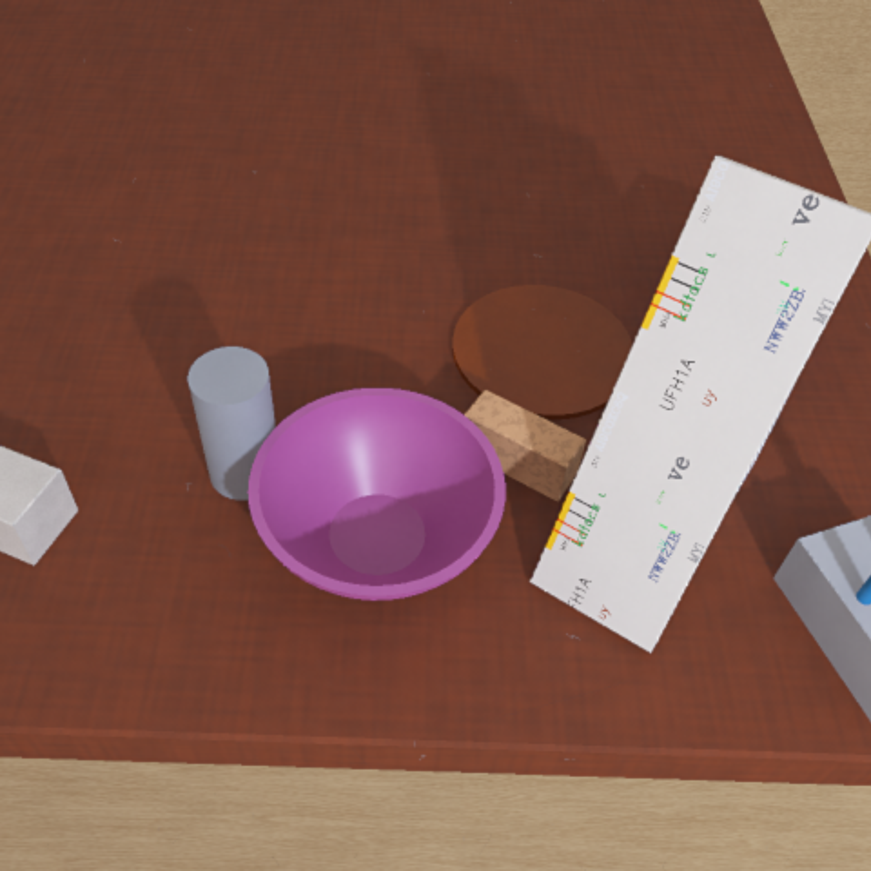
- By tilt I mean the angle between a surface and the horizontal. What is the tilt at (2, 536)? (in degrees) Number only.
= 90
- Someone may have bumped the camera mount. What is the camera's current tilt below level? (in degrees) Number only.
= 51
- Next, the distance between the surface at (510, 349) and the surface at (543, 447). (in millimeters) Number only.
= 87
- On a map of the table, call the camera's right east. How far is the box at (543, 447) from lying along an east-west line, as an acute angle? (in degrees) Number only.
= 32
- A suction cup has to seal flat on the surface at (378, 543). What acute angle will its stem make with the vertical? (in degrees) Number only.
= 0
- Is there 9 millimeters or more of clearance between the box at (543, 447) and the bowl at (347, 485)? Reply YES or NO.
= YES
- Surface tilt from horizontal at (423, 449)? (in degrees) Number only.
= 53
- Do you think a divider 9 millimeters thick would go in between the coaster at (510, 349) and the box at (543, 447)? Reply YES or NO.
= YES
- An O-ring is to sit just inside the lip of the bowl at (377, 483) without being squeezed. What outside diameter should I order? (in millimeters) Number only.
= 97
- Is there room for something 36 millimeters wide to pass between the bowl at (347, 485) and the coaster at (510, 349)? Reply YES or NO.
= YES
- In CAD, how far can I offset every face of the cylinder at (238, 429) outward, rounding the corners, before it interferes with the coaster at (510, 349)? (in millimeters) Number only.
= 105
